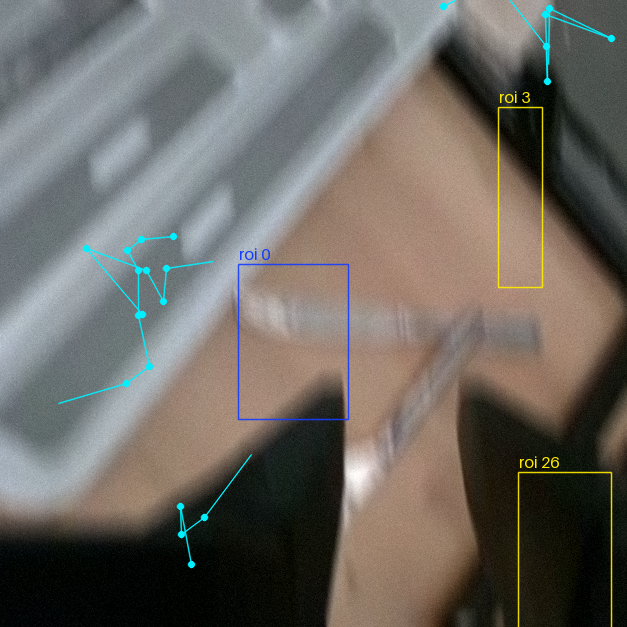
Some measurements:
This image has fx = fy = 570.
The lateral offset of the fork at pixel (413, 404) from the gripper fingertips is 24 millimeters right.
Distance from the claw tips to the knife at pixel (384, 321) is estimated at 244 millimeters.
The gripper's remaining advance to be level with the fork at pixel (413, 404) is 209 millimeters.
